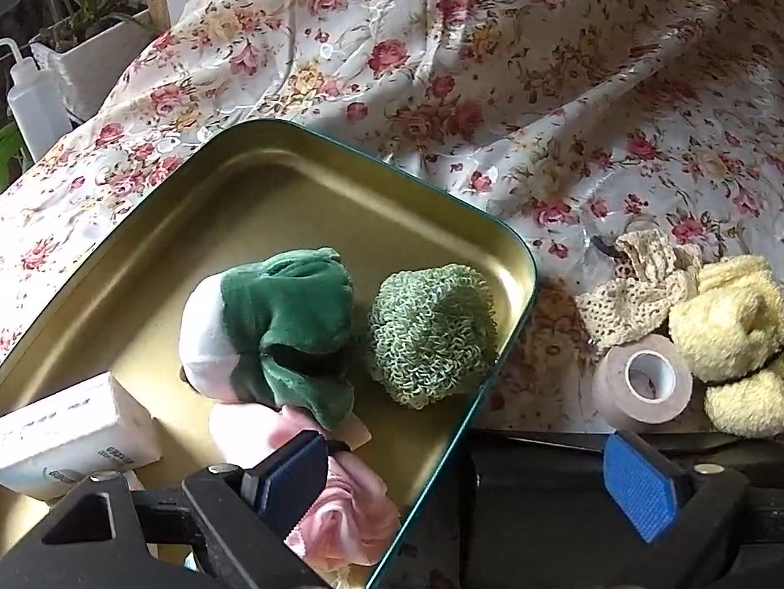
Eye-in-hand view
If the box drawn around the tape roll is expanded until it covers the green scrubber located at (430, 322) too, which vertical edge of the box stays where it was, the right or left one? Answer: right
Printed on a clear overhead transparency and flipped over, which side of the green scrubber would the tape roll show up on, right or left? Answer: left
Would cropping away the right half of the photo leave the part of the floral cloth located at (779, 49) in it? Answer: no
